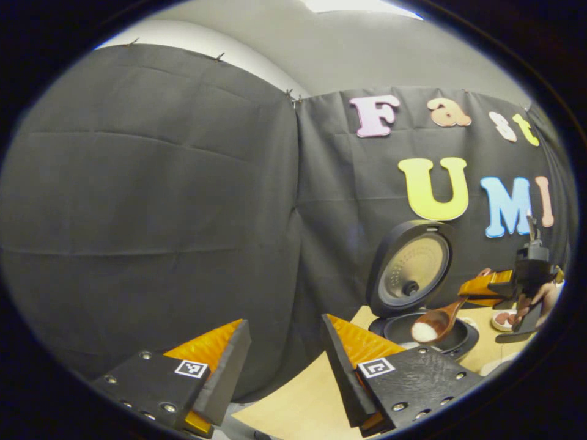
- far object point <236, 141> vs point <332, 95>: Point <332, 95>.
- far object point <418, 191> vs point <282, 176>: Point <282, 176>.
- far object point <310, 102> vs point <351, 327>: Point <310, 102>.
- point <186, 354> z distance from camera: 7.8 centimeters.
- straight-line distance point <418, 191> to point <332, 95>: 92.2 centimeters.
